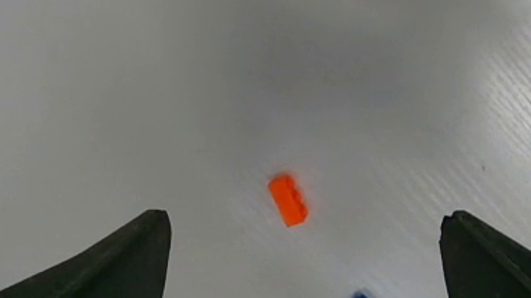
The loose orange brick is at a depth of 282 mm.
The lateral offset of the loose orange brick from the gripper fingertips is 10 mm left.
